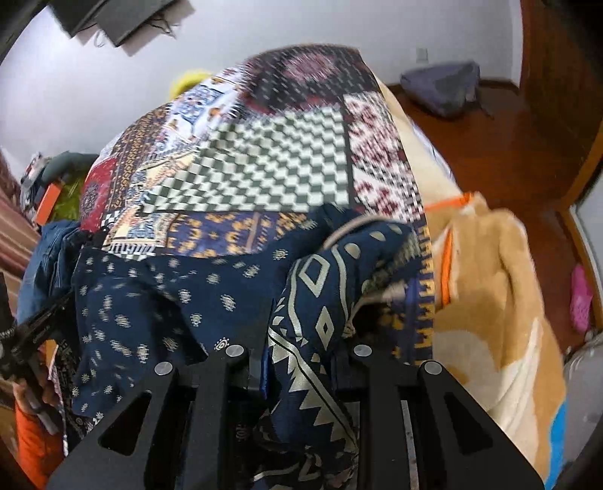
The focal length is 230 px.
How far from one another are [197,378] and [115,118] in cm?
156.6

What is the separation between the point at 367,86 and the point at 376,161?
0.597 feet

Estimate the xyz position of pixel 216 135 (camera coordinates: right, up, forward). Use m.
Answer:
(-0.123, 0.181, 0.319)

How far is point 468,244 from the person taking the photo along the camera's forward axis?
130 mm

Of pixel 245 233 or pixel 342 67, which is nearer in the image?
pixel 245 233

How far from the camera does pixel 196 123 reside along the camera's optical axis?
352mm

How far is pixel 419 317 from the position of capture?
0.111 meters

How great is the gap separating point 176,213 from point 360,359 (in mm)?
253

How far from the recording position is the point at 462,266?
12.5 centimetres

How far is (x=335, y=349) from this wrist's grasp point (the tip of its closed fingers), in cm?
5.0

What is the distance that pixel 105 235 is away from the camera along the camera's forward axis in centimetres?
31.3

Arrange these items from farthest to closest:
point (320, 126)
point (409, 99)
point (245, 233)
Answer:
1. point (409, 99)
2. point (320, 126)
3. point (245, 233)

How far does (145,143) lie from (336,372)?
0.566 meters

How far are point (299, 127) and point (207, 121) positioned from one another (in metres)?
0.180

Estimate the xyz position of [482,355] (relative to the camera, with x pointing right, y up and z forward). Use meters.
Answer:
(0.098, -0.055, 0.083)

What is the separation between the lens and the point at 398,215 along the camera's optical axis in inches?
7.44

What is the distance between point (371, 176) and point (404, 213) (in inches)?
2.66

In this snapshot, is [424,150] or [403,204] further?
[424,150]

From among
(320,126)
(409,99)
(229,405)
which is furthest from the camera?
(409,99)

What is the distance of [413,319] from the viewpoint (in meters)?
0.112

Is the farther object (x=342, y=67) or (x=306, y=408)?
(x=342, y=67)

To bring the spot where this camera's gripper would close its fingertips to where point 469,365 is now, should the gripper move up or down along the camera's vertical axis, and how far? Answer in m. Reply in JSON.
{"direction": "down", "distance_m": 0.022}

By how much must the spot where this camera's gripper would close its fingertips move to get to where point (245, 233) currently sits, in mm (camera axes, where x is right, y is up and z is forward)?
(-50, 54, 95)

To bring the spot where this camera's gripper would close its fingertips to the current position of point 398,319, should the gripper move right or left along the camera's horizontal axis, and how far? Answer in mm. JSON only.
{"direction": "right", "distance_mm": 57}

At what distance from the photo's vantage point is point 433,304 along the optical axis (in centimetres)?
11.3

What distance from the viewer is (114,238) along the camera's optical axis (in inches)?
9.94

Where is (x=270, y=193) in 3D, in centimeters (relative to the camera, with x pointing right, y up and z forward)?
(-2.8, 6.5, 25.7)
